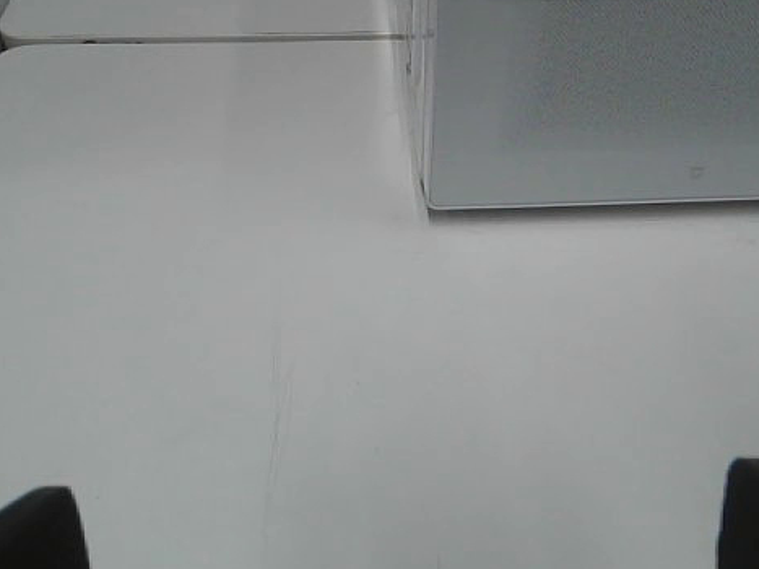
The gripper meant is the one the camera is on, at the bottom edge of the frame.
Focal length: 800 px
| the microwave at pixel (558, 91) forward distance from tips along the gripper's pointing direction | 14.8in. |
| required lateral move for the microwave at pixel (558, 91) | Right. |
